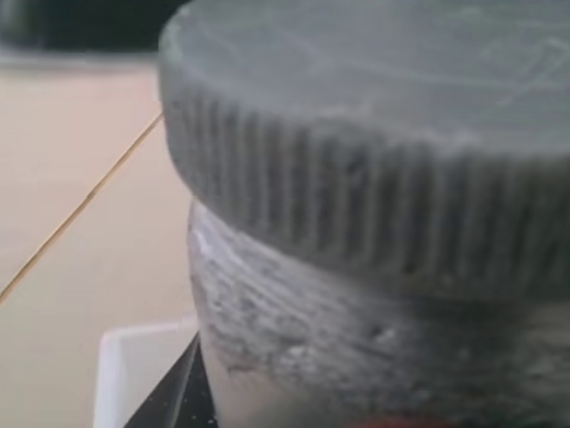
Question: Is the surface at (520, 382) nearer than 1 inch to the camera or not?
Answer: Nope.

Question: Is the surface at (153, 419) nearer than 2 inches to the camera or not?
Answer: Nope.

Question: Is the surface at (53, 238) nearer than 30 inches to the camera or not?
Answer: Yep.

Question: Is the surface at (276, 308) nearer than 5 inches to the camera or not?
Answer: Yep.

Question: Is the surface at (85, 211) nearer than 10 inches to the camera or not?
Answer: Nope.

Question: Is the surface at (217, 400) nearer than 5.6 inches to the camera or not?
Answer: Yep.

